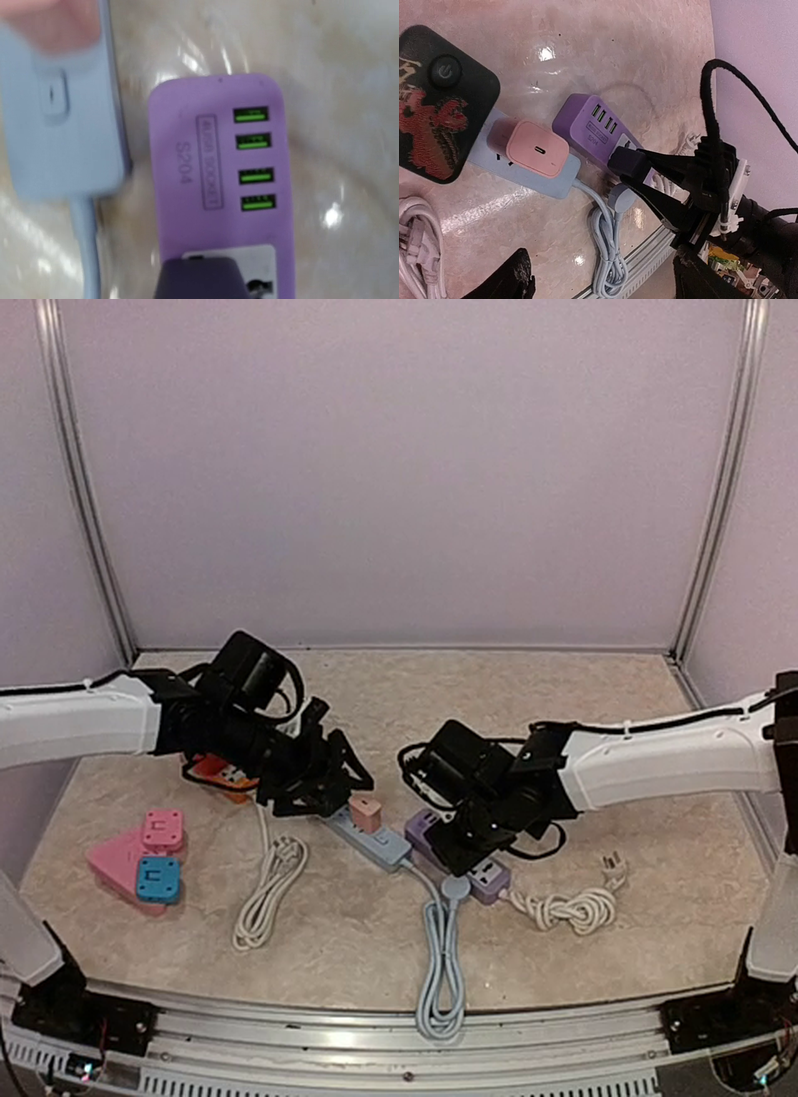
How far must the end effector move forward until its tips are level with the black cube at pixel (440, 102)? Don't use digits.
one centimetre
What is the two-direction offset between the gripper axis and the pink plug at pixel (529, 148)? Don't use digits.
left four centimetres / up three centimetres
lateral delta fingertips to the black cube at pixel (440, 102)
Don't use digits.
left seven centimetres
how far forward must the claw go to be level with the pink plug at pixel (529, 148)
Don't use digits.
five centimetres
